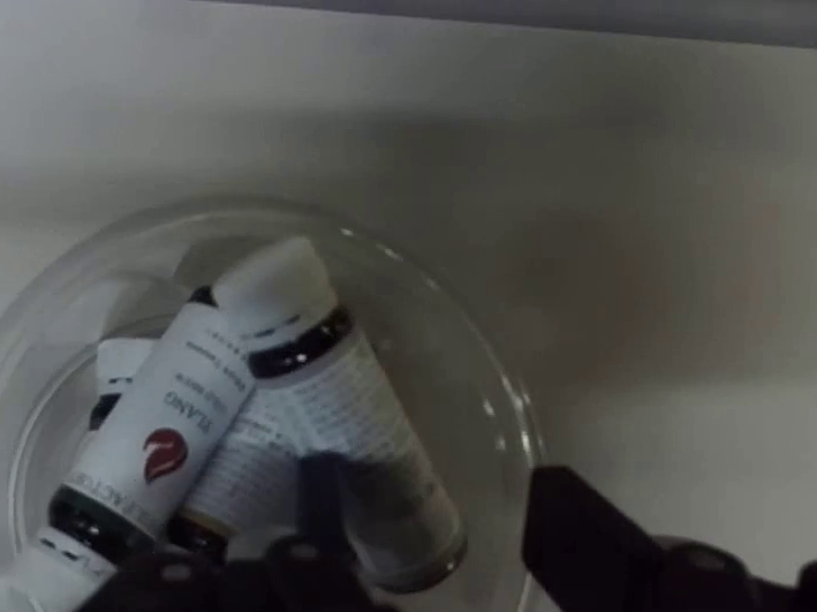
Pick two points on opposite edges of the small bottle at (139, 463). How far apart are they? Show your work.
Actual size ≈ 5.1 cm
Opposite edges: (87, 549), (225, 326)
Size in the image = √((225 - 87)² + (549 - 326)²) = 262 px
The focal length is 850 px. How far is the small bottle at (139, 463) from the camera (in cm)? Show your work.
Distance = focal length × actual size / size in the image = 850 × 5.1 / 262 = 16.5 cm
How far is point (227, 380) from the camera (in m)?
0.165
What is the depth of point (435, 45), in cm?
26.4
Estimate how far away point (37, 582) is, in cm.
16.6
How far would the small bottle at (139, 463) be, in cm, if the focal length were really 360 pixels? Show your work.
Distance = focal length × actual size / size in the image = 360 × 5.1 / 262 = 7.0 cm
